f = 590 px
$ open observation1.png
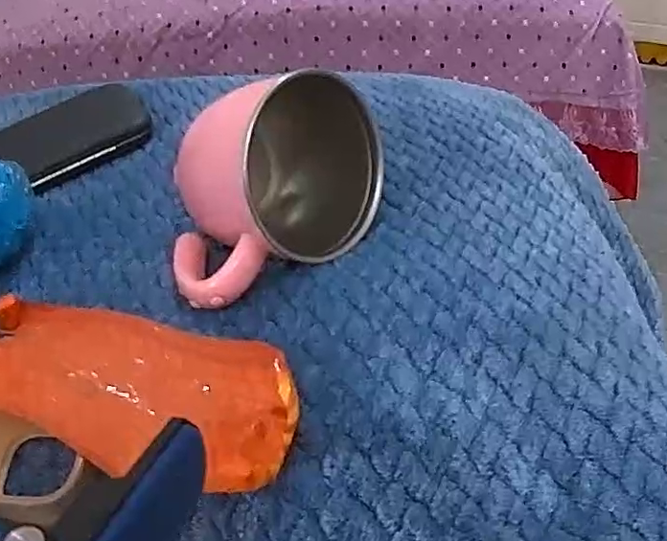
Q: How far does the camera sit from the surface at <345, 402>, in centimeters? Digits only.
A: 18.7
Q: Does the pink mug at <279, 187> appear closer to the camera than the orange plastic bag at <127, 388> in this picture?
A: No
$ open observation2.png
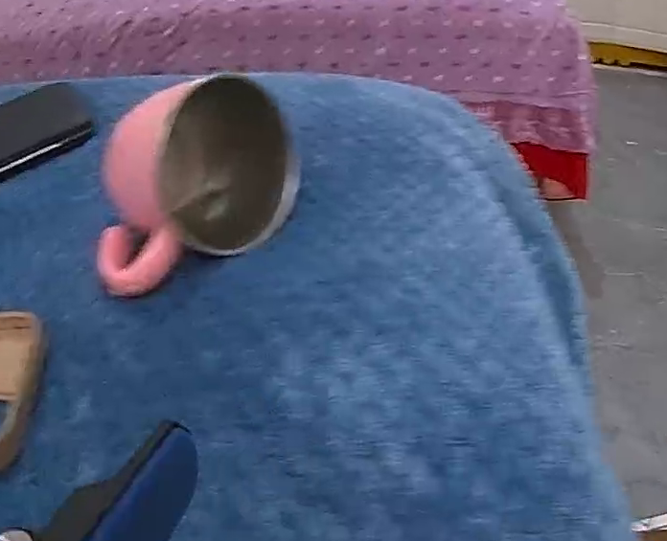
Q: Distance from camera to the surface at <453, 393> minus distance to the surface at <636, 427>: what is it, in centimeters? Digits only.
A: -57.5
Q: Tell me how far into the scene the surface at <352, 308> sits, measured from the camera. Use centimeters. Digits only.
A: 22.8
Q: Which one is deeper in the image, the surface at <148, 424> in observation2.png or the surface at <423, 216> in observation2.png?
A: surface at <423, 216> in observation2.png
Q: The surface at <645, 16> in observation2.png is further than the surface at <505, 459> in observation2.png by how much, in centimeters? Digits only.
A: 195.7
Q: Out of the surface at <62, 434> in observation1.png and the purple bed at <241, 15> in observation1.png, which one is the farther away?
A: purple bed at <241, 15> in observation1.png
